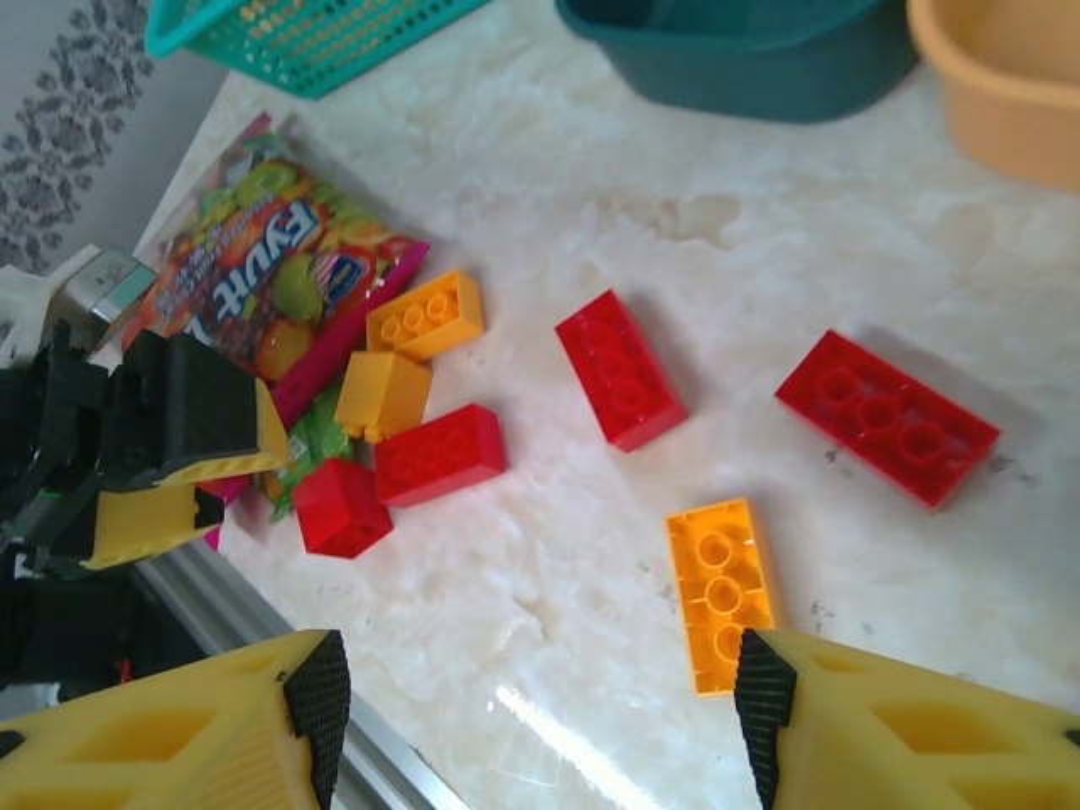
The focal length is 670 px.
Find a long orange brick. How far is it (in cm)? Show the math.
Pixel: (721, 591)
Edges: (680, 605), (775, 589)
Size in the image = √((775 − 680)² + (605 − 589)²) = 96 px
Actual size ≈ 3.3 cm
Depth = focal length × actual size ÷ size in the image = 670 × 3.3 ÷ 96 = 23.0 cm
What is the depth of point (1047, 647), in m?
0.20
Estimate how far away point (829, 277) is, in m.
0.27
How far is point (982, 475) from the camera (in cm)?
22.0
